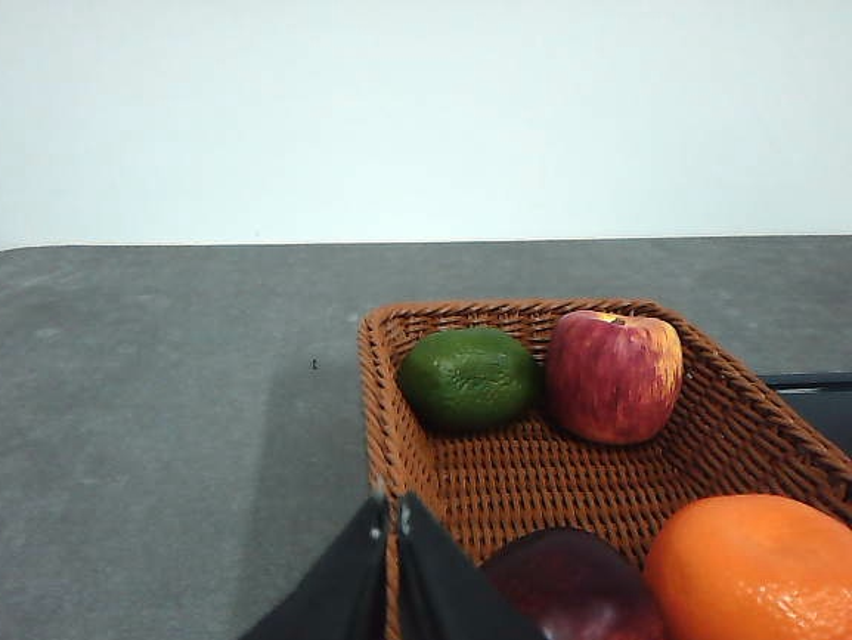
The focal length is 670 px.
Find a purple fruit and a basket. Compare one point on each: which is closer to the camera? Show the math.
Purple fruit: pixel (576, 603), depth: about 20.3 cm
Basket: pixel (529, 481), depth: about 34.5 cm
Depths: 20.3 < 34.5
Closer to the camera: purple fruit
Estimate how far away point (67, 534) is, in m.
0.321
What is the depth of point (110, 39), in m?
0.645
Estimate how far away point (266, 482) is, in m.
0.359
